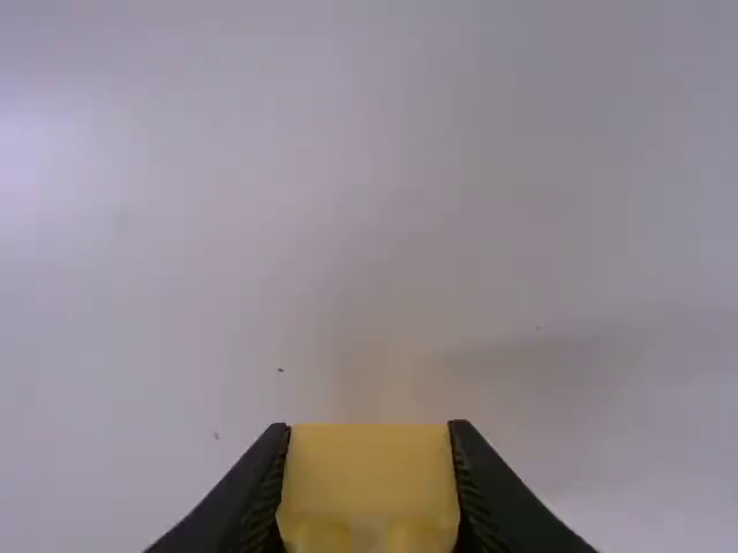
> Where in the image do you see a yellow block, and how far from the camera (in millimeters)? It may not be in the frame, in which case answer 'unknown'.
[369, 471], 81 millimetres
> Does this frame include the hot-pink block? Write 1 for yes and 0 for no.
0
